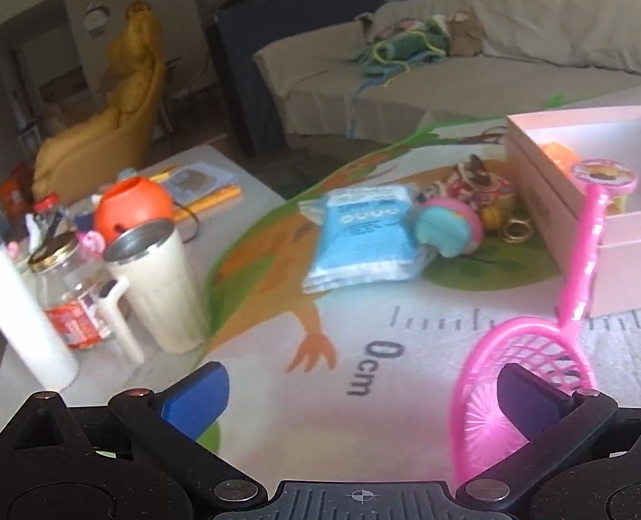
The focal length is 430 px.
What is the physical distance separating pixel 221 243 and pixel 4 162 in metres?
4.514

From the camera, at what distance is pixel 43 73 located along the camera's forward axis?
422.9cm

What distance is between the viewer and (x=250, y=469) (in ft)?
0.645

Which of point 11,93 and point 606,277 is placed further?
point 11,93

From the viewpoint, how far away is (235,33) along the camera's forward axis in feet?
6.325

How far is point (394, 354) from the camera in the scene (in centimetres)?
23.8

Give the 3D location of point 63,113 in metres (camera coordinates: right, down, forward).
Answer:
(-2.472, -1.370, 3.362)

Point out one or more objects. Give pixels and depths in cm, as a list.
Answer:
- long beige sofa (560, 35): 114.2 cm
- yellow armchair (103, 126): 175.0 cm

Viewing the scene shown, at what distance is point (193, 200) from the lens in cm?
89.7

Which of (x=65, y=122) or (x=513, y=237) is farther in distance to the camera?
(x=65, y=122)

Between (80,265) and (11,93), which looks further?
(11,93)

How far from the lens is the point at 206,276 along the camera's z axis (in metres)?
0.617

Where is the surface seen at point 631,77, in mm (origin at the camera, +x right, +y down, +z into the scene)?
(858, -524, 885)

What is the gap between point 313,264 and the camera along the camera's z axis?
283 millimetres

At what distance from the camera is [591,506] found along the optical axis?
0.047 meters

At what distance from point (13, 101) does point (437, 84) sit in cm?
525.8

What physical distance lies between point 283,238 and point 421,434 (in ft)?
1.070

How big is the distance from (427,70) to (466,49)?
0.963 ft
